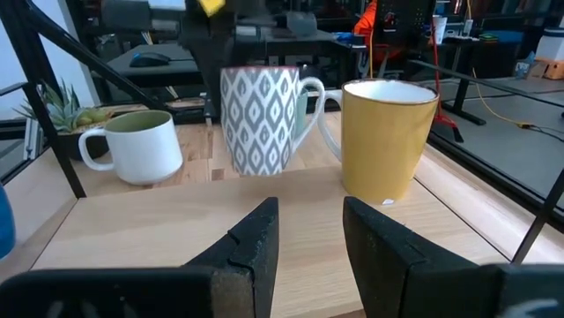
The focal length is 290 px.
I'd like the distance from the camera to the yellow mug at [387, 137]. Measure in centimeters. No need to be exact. About 27 centimetres from the camera.
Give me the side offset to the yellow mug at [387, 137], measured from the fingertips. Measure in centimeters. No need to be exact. Something like 8 centimetres to the right.
